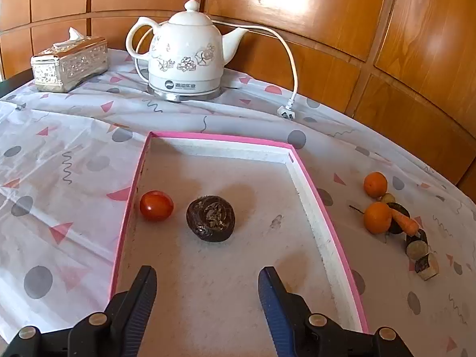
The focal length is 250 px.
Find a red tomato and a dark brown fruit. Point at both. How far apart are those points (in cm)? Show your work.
Red tomato: at (155, 204), depth ≈ 21.9 cm
Dark brown fruit: at (209, 215), depth ≈ 21.4 cm
Offset across the image ≈ 4.9 cm
Depth offset = 21.9 − 21.4 = 0.5 cm
Distance = √(offset across the image² + depth offset²) = √(4.9² + 0.5²) = 4.9 cm
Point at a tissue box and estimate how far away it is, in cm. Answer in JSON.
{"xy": [62, 66], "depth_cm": 40.1}
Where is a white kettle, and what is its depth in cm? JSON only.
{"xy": [187, 57], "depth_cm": 37.4}
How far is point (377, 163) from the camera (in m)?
0.36
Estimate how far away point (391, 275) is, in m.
0.23
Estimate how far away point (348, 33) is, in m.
0.35
